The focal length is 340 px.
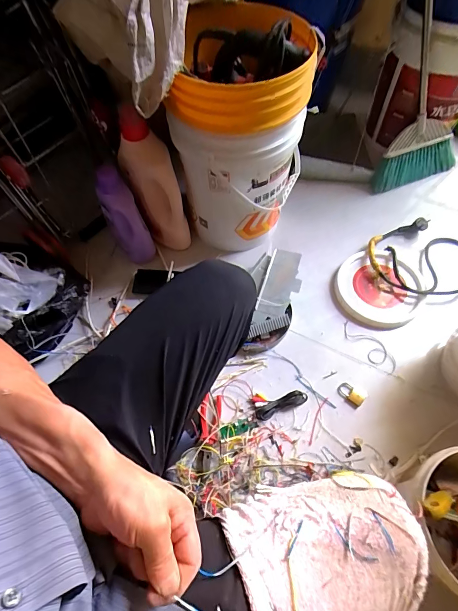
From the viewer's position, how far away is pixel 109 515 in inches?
10.39

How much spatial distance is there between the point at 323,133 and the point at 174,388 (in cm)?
121.3

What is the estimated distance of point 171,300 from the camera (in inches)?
18.52

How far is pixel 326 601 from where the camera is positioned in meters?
0.318

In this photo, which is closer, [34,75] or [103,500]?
[103,500]

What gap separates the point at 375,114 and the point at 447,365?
0.880 m

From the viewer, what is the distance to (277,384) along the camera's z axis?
811 millimetres

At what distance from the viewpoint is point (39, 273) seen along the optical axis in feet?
2.662

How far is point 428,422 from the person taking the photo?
75.5cm

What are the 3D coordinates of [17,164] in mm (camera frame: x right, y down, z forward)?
(-453, -299, 735)

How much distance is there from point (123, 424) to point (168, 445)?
7.2 cm

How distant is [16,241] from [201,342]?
0.691 metres

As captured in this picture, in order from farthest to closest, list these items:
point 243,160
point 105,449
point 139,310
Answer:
point 243,160
point 139,310
point 105,449

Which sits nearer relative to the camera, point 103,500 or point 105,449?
point 103,500

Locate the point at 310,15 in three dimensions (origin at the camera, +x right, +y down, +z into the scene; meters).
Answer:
(0.198, -0.709, 0.879)

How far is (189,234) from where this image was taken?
3.208ft

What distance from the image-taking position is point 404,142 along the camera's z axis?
1.073m

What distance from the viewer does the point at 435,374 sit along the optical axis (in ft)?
2.606

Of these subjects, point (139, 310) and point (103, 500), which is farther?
point (139, 310)

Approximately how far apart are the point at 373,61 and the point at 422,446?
3.779ft

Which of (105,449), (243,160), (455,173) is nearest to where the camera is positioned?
(105,449)

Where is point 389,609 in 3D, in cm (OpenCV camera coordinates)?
(16.2, 30.9, 34.1)

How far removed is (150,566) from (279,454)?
51.4cm
